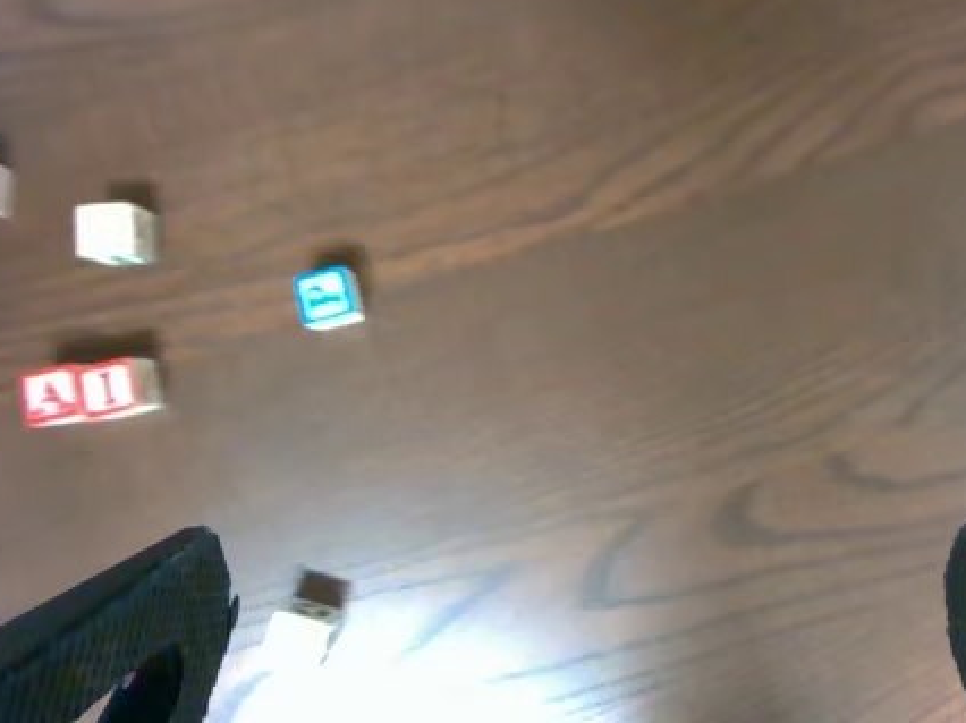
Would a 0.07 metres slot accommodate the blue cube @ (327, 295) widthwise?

yes

